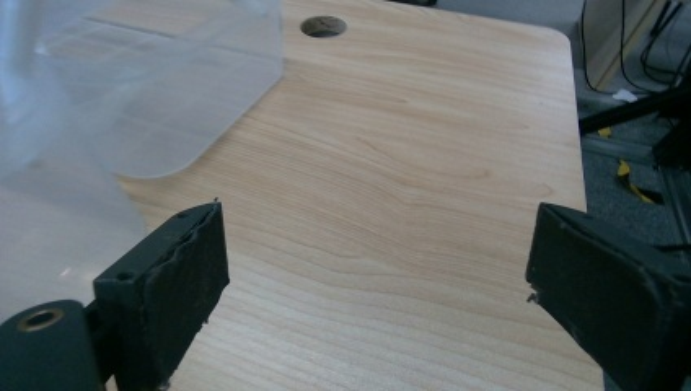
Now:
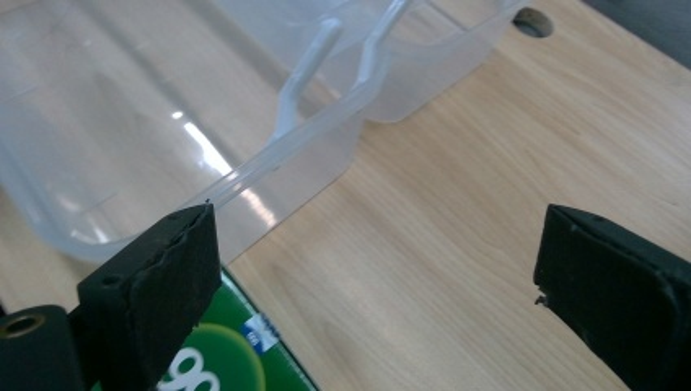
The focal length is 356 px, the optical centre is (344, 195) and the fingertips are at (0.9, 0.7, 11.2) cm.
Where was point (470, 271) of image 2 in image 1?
[336, 302]
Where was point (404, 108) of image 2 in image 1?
[192, 148]
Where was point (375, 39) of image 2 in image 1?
[5, 61]
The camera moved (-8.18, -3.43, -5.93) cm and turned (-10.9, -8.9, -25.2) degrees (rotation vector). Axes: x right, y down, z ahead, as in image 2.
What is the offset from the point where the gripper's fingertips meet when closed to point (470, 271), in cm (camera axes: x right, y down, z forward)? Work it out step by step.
Match in image 1: (336, 302)
Lens distortion: small
Corrected for the turn = (336, 302) rotated by (10.9, 8.9, 25.2) degrees = (360, 232)
Shift in x = 360 - 470 = -110 px
Pixels from centre = 360 - 344 = 16 px
Depth = (focal length * move right - pixels from centre * move ahead) / shift = (356 * (-8.18) - 16 * (-5.93)) / (-110) = (-2912.08 - (-94.88)) / (-110) = -2817.2 / (-110) = 25.6 cm
Right of the camera = (x - centre x) * depth / focal length = (470 - 344) * 25.6 / 356 = 9.1 cm
Down from the camera = (y - centre y) * depth / focal length = (271 - 195) * 25.6 / 356 = 5.5 cm
From the fingertips = (right, down, depth) - fingertips = (9.1, 5.5, 25.6) - (0.9, 0.7, 11.2) = (8.2, 4.8, 14.4) cm
Between the fingers? no
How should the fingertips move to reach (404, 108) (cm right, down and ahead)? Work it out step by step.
Match in image 1: (192, 148)
Lens distortion: small
Corrected for the turn = (192, 148) rotated by (10.9, 8.9, 25.2) degrees = (294, 32)
Shift in x = 294 - 404 = -110 px
Pixels from centre = 294 - 344 = -50 px
Depth = (focal length * move right - pixels from centre * move ahead) / shift = (356 * (-8.18) - (-50) * (-5.93)) / (-110) = (-2912.08 - 296.5) / (-110) = -3208.58 / (-110) = 29.2 cm
Right of the camera = (x - centre x) * depth / focal length = (404 - 344) * 29.2 / 356 = 4.9 cm
Down from the camera = (y - centre y) * depth / focal length = (108 - 195) * 29.2 / 356 = -7.1 cm
From the fingertips = (right, down, depth) - fingertips = (4.9, -7.1, 29.2) - (0.9, 0.7, 11.2) = (4.0, -7.8, 18.0) cm
Between the fingers? no
